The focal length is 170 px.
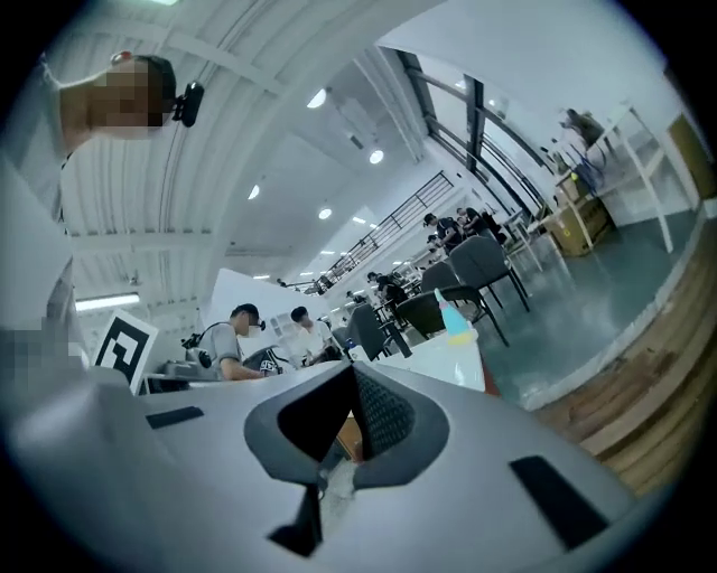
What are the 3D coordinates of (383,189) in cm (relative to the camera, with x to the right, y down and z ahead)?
(111.1, -375.8, 614.8)

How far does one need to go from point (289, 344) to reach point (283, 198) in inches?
185.72

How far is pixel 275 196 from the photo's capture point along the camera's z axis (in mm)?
4953

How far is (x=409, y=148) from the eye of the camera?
4647 millimetres

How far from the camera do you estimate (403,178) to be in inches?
225.38

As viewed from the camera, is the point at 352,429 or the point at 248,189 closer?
the point at 352,429

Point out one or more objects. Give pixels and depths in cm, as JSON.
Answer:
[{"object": "white table", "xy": [458, 357], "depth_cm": 44.4}]

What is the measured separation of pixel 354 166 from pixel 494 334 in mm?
6356

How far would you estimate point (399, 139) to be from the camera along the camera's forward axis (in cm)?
466.8

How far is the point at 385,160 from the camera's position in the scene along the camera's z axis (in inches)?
214.93

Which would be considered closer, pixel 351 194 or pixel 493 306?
pixel 493 306

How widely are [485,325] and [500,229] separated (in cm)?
403.0

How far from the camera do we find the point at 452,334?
572 mm

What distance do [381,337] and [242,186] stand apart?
1.933 metres

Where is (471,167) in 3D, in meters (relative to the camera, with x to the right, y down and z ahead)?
(3.111, -3.161, 3.495)

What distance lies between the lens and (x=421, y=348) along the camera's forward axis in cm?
69.4

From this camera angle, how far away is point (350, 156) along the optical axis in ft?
15.918
